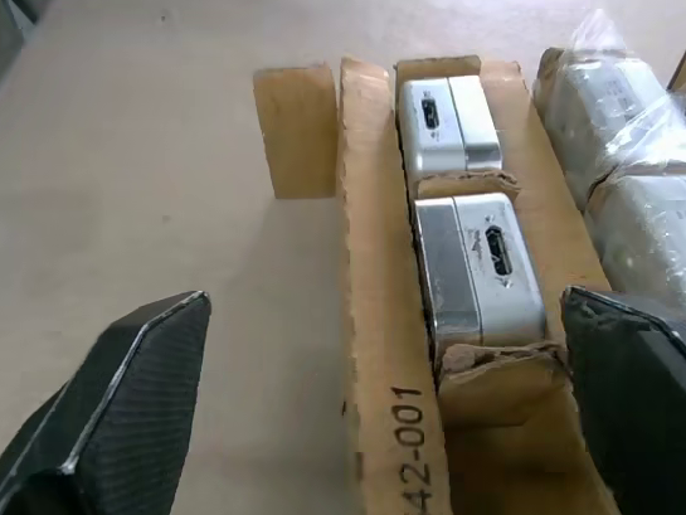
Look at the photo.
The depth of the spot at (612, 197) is 11 cm.
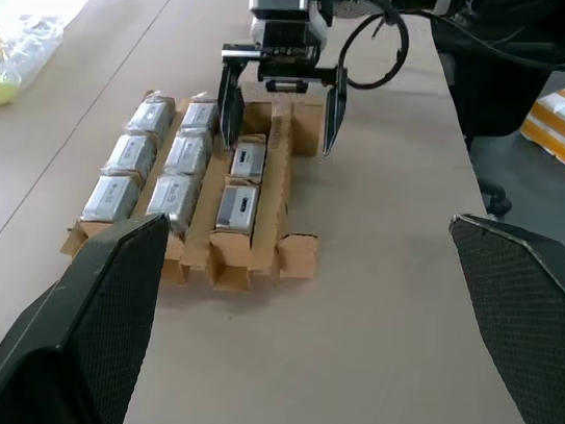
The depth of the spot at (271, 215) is 27 cm.
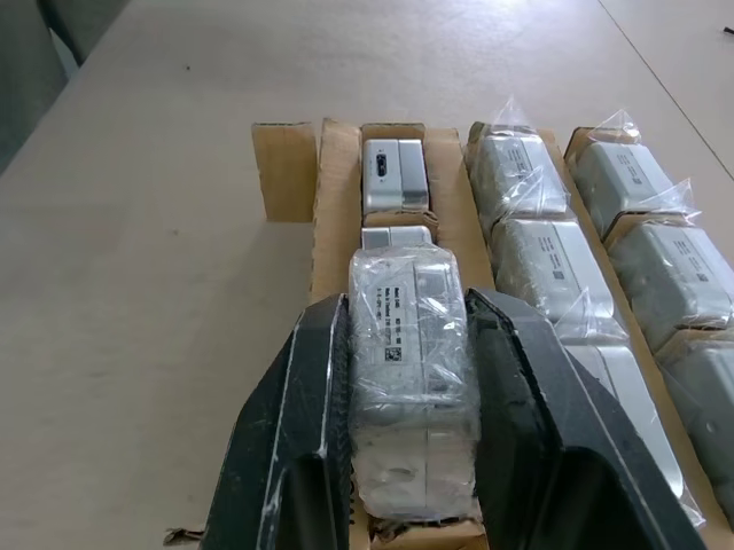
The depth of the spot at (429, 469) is 8 cm.
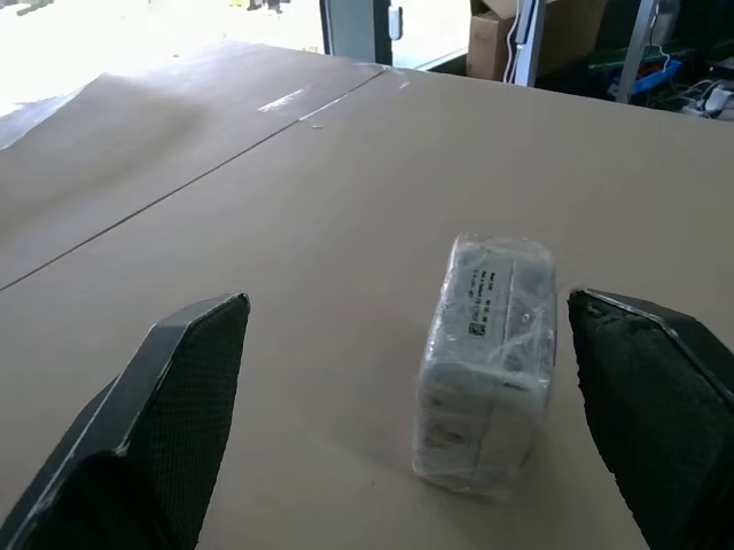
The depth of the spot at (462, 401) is 9 cm.
